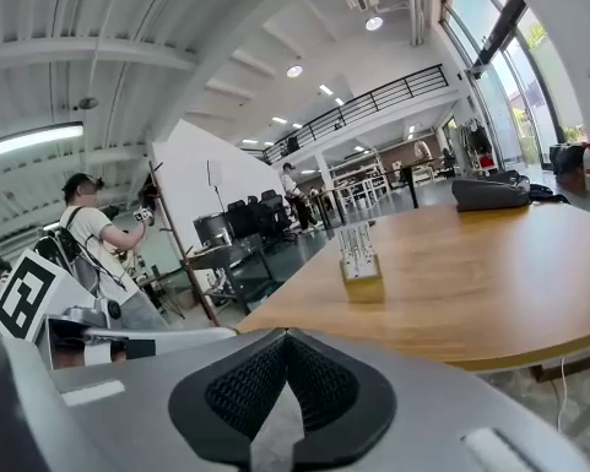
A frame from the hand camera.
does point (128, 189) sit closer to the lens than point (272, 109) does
Yes
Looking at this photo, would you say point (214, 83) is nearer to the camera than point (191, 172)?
No
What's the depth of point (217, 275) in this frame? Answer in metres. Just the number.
2.01
